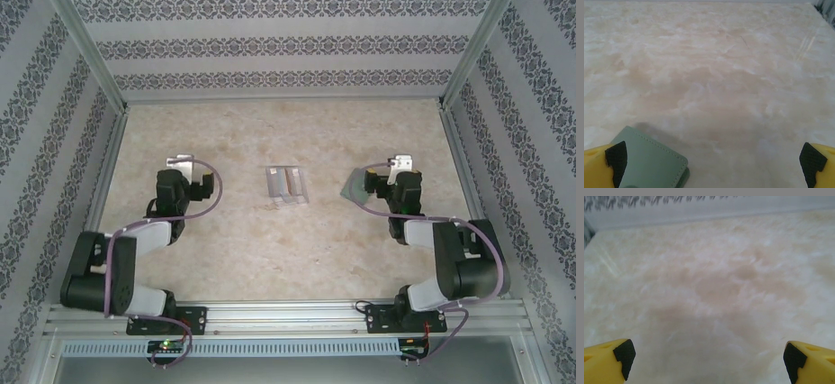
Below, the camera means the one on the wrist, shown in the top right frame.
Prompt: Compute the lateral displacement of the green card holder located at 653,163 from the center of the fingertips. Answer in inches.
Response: left 2.0

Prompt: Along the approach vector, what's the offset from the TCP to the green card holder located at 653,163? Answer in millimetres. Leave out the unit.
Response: 46

